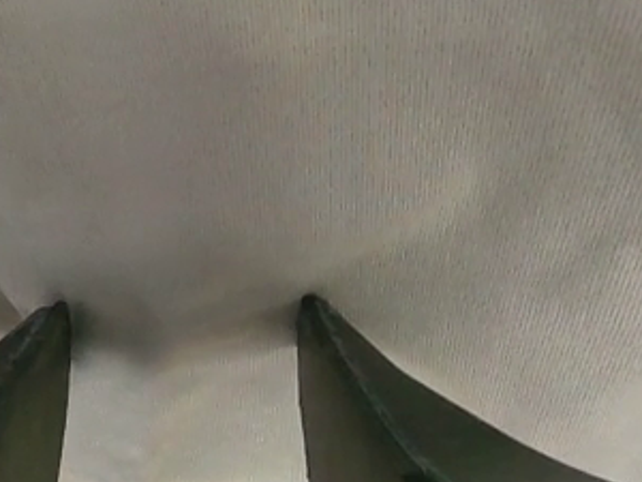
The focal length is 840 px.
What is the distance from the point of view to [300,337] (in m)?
0.15

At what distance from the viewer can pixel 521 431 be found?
0.16 meters

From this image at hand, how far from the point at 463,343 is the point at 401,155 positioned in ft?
0.14

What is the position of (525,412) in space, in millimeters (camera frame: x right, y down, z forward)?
(36, 31, 159)

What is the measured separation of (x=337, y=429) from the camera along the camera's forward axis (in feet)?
0.36

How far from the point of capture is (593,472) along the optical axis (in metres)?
0.17

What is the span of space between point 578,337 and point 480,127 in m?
0.05

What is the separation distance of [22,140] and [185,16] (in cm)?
3.2

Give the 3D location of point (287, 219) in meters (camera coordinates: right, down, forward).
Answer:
(-0.005, -0.003, 0.128)

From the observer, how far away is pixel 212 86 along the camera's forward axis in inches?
4.36

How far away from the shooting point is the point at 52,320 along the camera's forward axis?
129mm

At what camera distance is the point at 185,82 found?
11.0cm

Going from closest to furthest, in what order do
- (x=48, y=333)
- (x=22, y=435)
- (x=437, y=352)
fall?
1. (x=22, y=435)
2. (x=48, y=333)
3. (x=437, y=352)

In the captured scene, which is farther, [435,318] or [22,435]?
[435,318]

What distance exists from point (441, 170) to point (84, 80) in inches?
2.02

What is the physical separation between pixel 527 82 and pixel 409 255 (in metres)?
0.03

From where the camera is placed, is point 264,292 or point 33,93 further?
point 264,292

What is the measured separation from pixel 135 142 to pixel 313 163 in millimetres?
26

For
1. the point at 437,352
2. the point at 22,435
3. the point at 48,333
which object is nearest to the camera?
the point at 22,435

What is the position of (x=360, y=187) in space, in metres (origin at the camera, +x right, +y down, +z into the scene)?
(0.005, -0.008, 0.124)

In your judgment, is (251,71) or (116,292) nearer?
(251,71)

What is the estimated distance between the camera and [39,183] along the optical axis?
0.12m

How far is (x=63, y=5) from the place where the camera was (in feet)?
0.33
